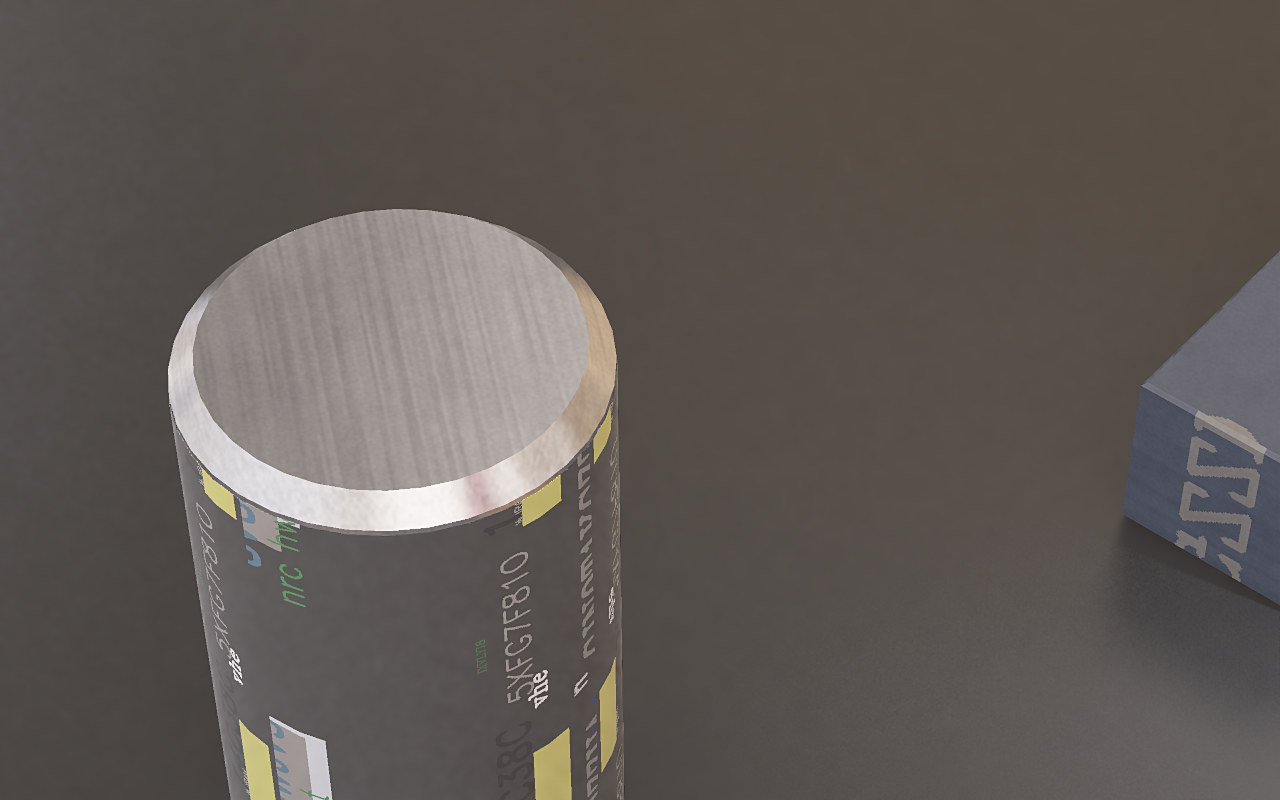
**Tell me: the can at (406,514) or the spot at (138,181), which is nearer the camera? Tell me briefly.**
The closer one is the can at (406,514).

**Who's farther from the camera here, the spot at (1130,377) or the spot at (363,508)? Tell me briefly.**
Looks like the spot at (1130,377).

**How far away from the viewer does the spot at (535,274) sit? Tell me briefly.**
About 0.502 m.

